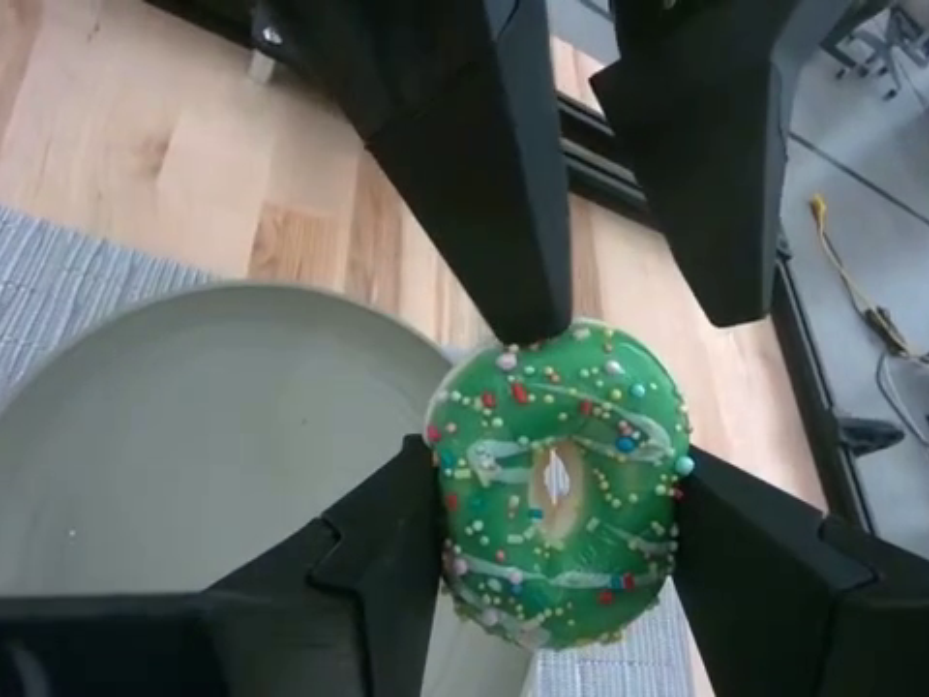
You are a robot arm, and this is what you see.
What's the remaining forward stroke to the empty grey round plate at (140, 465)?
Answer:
8.8 centimetres forward.
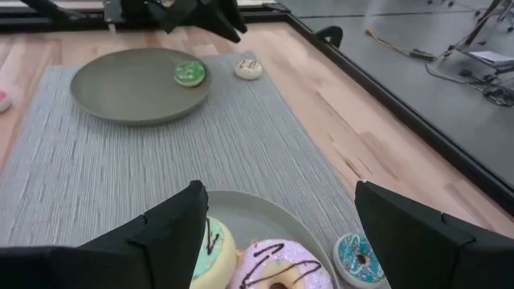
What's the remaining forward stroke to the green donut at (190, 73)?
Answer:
32.9 centimetres forward.
